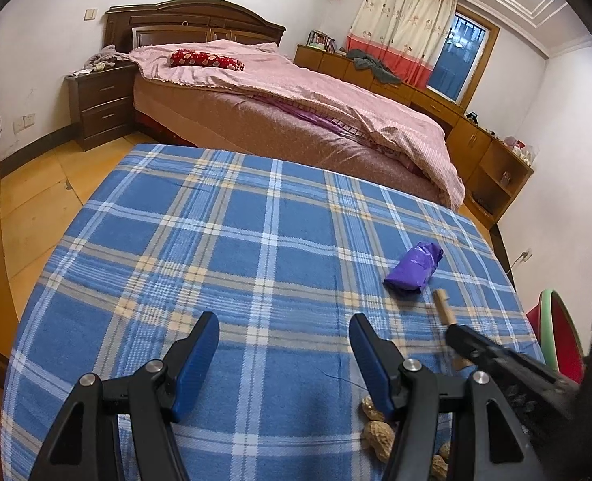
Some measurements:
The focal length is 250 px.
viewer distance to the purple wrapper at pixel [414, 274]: 0.197 m
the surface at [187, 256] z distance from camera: 0.168 m
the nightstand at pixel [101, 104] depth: 0.998 m
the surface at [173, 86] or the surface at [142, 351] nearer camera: the surface at [142, 351]
